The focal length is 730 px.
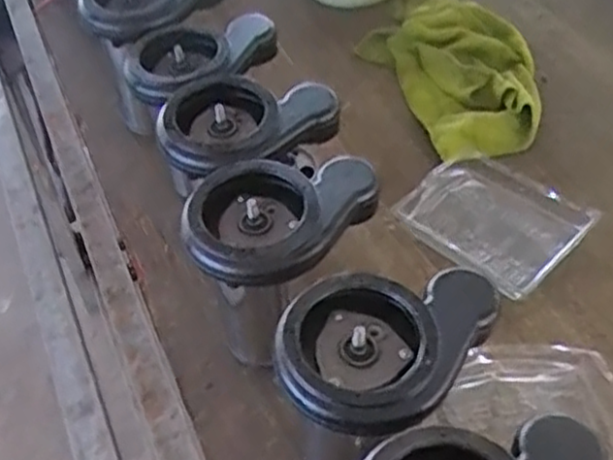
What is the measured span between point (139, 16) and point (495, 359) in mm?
564

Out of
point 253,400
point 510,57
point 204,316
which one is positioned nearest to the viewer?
point 253,400

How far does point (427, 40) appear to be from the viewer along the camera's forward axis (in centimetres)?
107.7

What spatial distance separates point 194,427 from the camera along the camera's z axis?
0.677m

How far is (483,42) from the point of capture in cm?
106.0

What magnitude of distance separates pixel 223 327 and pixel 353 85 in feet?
1.474

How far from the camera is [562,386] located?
0.711m

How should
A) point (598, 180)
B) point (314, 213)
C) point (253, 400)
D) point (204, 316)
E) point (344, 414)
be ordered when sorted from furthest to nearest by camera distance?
point (598, 180)
point (204, 316)
point (253, 400)
point (314, 213)
point (344, 414)

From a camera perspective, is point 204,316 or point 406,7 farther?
point 406,7

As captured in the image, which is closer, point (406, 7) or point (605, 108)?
point (605, 108)

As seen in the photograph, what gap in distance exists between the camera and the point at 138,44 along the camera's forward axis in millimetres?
815

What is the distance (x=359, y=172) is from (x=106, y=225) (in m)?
0.331

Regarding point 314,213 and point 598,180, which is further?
point 598,180

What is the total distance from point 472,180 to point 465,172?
0.044 ft

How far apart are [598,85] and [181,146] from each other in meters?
0.643

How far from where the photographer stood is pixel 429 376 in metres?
0.506

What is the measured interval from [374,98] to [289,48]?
157 millimetres

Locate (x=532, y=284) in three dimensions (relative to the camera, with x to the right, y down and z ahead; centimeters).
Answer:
(23.4, 5.7, 77.0)

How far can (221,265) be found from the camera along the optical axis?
1.900ft

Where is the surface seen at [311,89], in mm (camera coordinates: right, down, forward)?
(5, -136, 715)

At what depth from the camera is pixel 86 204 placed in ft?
2.775

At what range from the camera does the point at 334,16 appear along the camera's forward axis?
114.6 cm

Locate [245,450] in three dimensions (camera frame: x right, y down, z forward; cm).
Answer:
(-5.4, 19.7, 65.3)
